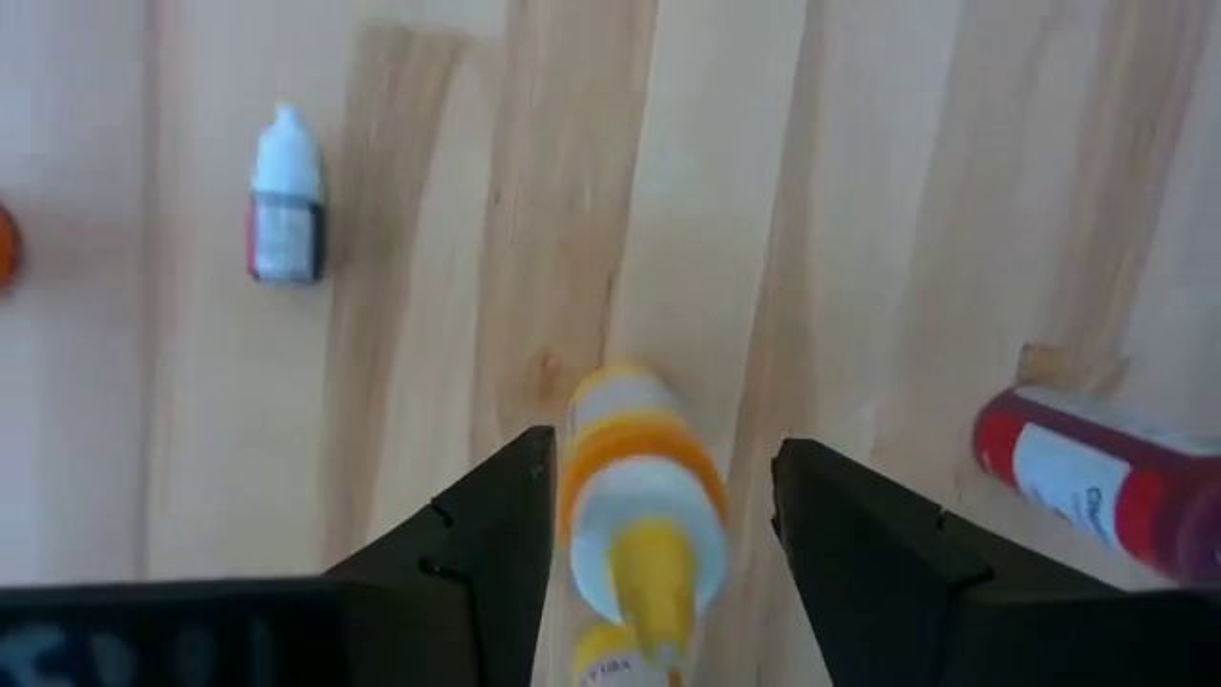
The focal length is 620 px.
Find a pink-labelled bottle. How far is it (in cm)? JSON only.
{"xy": [1126, 476], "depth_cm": 14.7}
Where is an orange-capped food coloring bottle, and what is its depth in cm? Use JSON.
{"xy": [668, 499], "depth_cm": 10.6}
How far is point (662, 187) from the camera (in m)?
0.188
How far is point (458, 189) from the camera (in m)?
0.185
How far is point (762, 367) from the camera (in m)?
0.198
